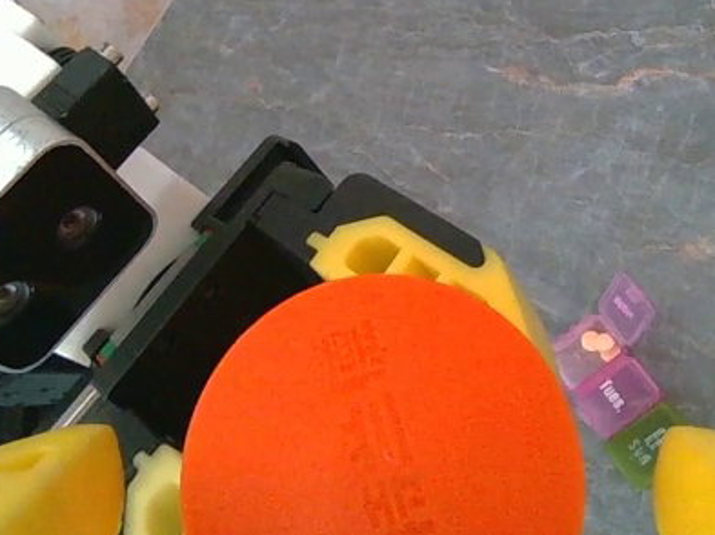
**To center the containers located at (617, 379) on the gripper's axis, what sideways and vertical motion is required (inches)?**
4.7 to the right and 7.0 down

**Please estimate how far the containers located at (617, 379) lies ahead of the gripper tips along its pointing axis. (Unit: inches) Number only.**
8.8

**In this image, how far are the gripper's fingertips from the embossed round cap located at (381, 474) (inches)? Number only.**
0.3

